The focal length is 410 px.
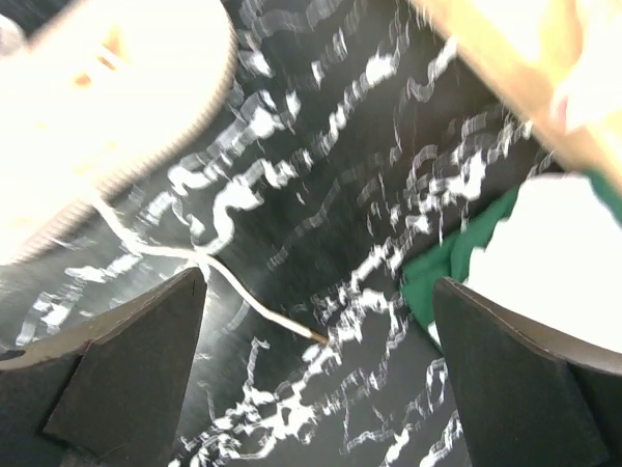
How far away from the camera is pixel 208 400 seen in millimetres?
326

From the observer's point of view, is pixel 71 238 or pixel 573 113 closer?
pixel 573 113

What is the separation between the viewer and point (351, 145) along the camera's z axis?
1.131 ft

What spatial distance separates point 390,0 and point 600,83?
18.2 cm

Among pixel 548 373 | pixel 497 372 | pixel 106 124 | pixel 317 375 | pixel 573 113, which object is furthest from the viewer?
pixel 317 375

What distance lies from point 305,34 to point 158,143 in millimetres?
155

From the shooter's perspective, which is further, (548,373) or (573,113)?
(573,113)

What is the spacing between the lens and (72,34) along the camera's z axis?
0.26 m

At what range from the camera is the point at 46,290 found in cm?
30.7

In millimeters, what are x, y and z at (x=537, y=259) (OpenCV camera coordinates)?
(191, 22, 336)

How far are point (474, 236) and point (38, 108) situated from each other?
0.33 m

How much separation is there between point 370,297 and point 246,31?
0.24 metres

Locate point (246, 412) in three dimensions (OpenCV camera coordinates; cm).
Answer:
(-5.3, 14.6, 33.1)

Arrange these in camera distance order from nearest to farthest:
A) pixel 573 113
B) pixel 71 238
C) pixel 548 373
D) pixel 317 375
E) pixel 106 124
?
pixel 548 373 < pixel 106 124 < pixel 573 113 < pixel 71 238 < pixel 317 375

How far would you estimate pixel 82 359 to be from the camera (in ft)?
0.25

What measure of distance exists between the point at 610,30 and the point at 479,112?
107mm

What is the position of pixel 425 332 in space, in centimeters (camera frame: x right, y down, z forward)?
(10.1, 8.7, 35.5)

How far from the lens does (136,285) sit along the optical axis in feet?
1.04

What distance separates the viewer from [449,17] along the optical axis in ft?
1.10

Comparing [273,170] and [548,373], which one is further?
[273,170]

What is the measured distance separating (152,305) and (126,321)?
0.01 meters

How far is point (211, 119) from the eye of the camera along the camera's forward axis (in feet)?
1.06

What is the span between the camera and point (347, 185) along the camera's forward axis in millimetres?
344
